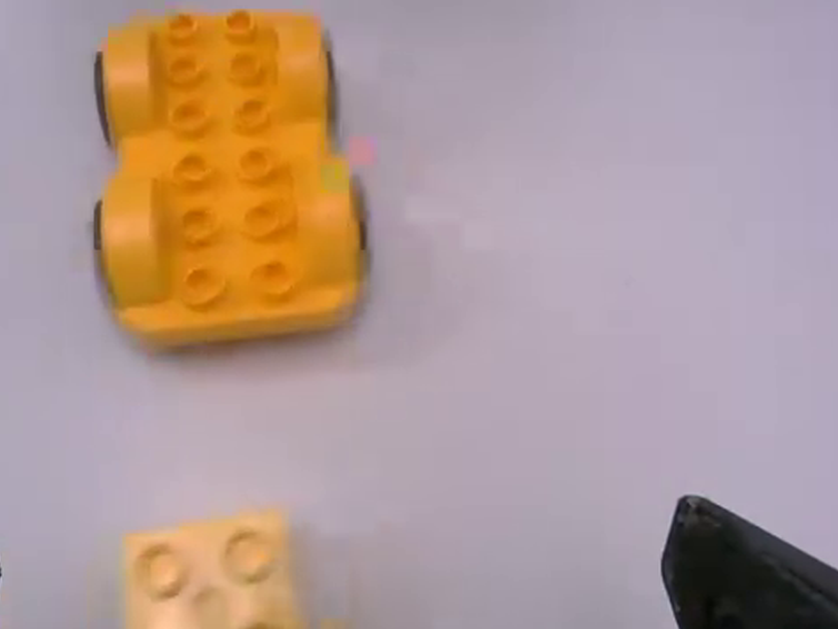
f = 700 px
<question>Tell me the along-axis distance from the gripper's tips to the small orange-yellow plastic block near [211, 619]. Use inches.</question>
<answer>0.7 in</answer>
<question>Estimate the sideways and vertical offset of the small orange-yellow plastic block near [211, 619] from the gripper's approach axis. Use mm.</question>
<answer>21 mm to the left, 37 mm down</answer>
